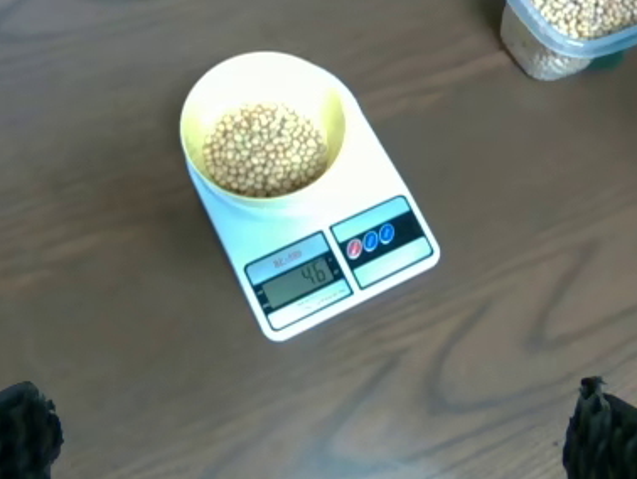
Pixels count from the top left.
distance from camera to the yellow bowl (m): 0.416
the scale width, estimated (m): 0.150
